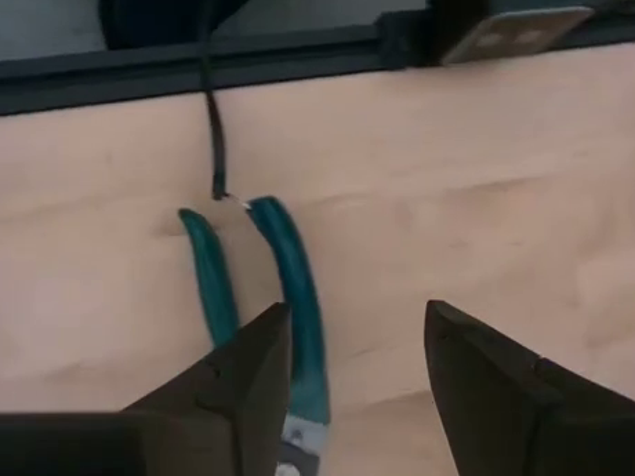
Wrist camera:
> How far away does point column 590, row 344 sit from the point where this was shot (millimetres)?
226 millimetres
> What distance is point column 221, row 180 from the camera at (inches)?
7.3 inches
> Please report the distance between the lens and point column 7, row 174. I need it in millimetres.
174 millimetres
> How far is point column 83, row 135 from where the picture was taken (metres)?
0.178 metres
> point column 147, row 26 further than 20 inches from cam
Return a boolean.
false
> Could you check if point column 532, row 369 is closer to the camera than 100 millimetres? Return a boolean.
true
